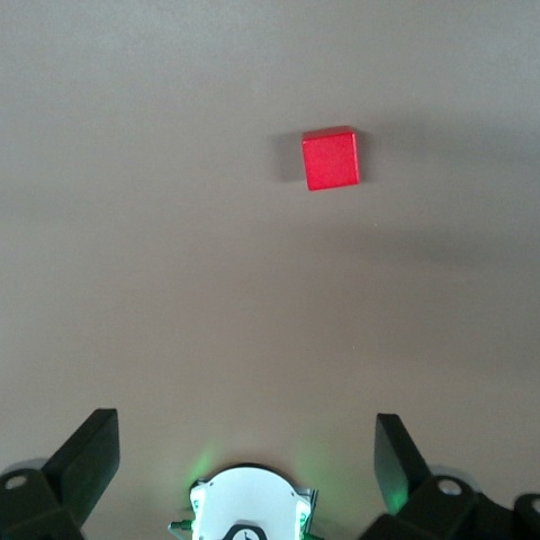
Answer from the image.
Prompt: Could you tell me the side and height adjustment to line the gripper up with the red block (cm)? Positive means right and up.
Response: (6.2, 15.7)

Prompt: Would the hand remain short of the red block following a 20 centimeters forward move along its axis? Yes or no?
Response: yes

